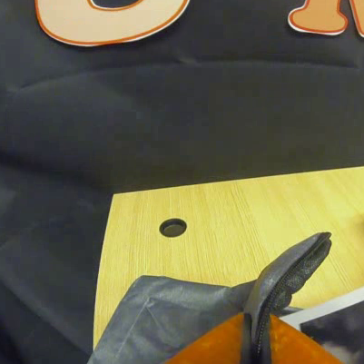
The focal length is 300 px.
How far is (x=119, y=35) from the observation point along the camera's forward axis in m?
0.452

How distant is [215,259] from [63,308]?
0.519 meters

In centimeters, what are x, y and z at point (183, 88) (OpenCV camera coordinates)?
(-0.4, -20.3, 53.5)

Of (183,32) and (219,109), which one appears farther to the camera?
(219,109)

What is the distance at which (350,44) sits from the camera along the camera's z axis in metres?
0.455

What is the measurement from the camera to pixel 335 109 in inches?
22.37

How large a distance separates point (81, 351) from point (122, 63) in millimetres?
834

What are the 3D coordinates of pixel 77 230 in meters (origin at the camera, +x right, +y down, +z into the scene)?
(-0.282, 0.137, 0.729)

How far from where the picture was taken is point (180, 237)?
57.4 centimetres

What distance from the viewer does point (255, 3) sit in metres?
0.409

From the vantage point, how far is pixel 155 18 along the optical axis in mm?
430

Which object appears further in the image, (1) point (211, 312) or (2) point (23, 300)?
(2) point (23, 300)

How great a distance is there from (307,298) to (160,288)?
0.791 ft

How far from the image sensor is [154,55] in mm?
486

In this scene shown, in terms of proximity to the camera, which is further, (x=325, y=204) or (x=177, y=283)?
(x=325, y=204)

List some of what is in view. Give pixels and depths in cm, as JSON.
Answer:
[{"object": "wooden tabletop", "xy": [252, 214], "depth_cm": 60.0}, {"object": "grey schoolbag", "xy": [152, 319], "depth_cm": 37.6}]

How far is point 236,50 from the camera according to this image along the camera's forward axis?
18.85 inches

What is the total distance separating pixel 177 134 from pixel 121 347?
1.511 ft
